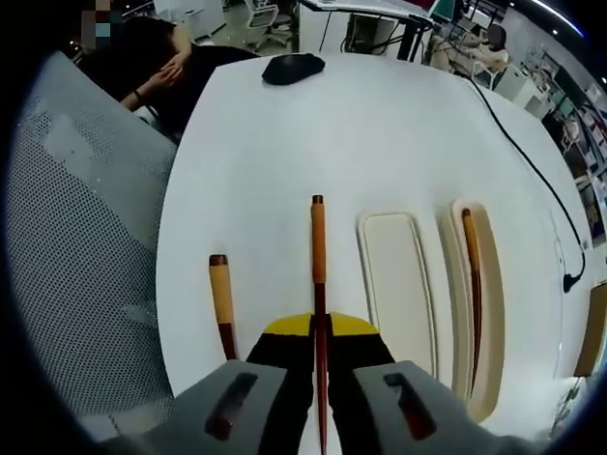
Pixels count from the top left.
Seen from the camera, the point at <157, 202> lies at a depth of 20 cm.
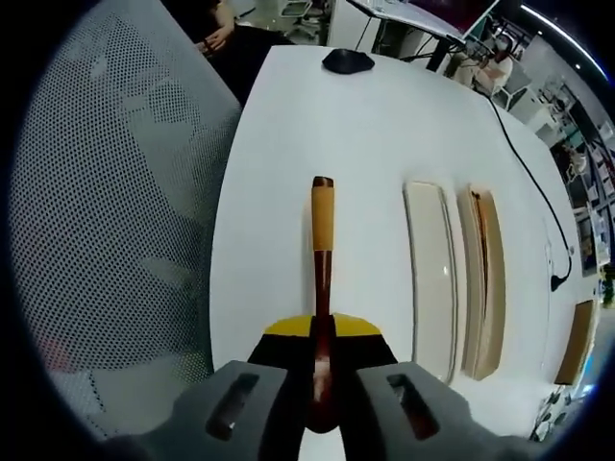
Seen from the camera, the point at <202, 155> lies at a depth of 19 cm.
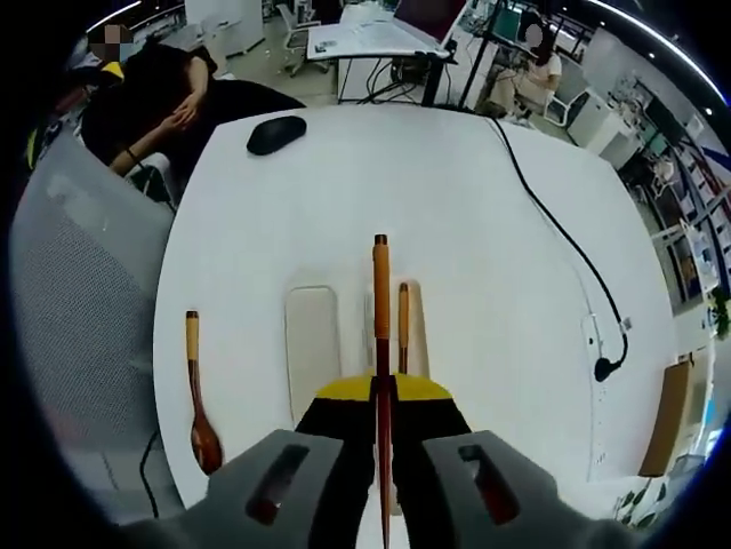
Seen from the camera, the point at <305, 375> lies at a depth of 20 cm.
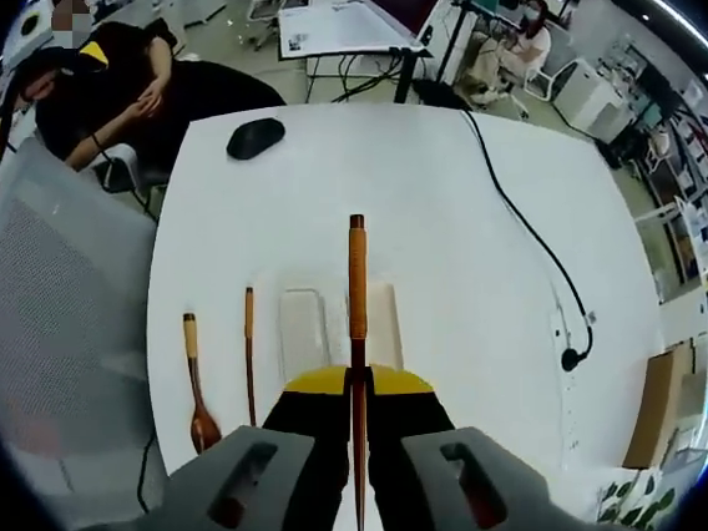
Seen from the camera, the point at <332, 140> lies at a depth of 39 cm.
